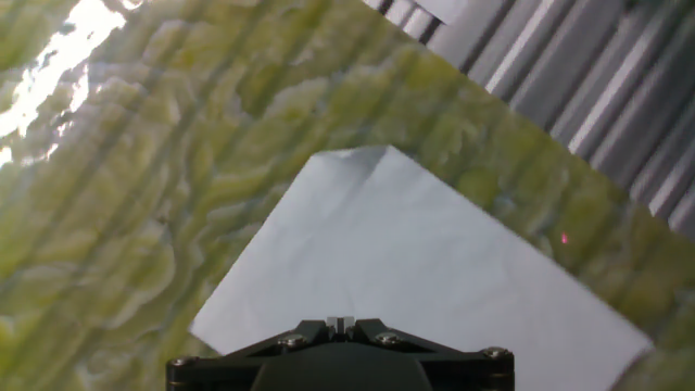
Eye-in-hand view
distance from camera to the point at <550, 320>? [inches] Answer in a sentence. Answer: From the viewpoint of this photo, the point at <550, 320> is 15.0 in away.
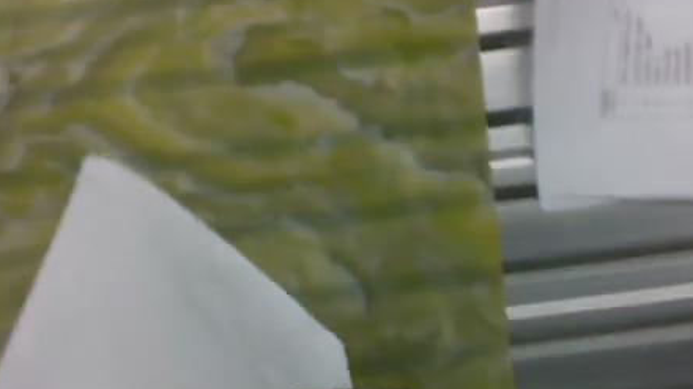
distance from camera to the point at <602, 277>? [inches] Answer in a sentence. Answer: From the viewpoint of this photo, the point at <602, 277> is 14.4 in away.
